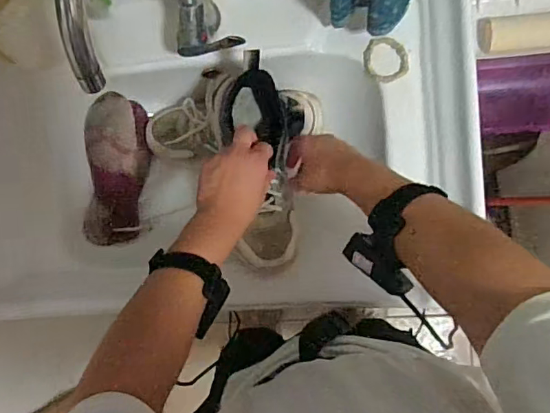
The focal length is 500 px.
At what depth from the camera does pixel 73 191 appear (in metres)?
0.739

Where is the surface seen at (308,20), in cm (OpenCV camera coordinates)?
(4.2, -25.4, 71.5)

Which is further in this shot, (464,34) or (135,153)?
(135,153)

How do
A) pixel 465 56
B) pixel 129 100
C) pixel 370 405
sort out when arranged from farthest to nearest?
1. pixel 129 100
2. pixel 465 56
3. pixel 370 405

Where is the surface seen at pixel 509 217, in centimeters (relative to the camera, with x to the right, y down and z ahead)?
(57.5, 3.2, 130.9)

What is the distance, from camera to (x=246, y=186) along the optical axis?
0.551 meters

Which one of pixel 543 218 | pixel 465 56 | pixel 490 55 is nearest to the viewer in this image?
pixel 465 56

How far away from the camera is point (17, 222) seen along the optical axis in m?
0.694

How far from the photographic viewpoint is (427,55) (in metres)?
0.695

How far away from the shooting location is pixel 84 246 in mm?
749

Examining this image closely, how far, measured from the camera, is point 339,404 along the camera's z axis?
39.4 centimetres

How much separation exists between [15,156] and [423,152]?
0.562 metres

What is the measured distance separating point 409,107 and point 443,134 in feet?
0.204

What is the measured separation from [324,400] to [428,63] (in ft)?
1.569

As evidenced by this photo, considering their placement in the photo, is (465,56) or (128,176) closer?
(465,56)

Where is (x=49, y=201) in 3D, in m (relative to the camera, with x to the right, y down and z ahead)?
(-0.334, -0.007, 0.713)

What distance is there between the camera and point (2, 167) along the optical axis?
0.683 metres

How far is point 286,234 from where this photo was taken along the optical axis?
664mm

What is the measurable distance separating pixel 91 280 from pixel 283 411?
18.52 inches

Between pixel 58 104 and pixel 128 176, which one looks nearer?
pixel 58 104

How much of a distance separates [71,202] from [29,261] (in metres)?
0.106

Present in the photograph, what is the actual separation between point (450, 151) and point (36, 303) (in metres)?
0.616

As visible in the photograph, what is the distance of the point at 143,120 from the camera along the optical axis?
811mm
